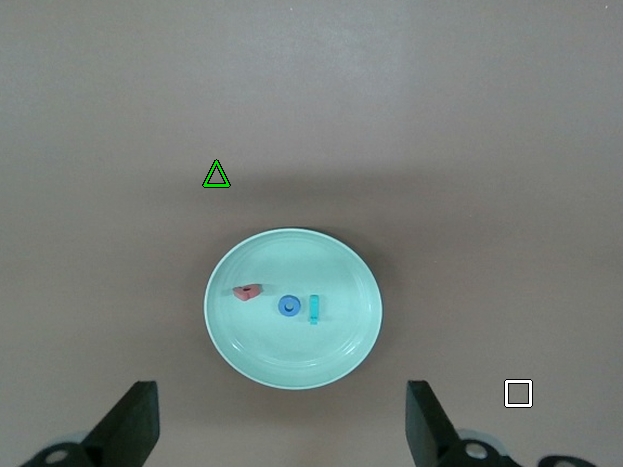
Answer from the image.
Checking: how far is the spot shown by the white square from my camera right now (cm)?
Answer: 52.1
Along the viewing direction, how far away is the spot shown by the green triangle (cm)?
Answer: 45.1
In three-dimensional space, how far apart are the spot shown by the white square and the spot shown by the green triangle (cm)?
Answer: 45.2
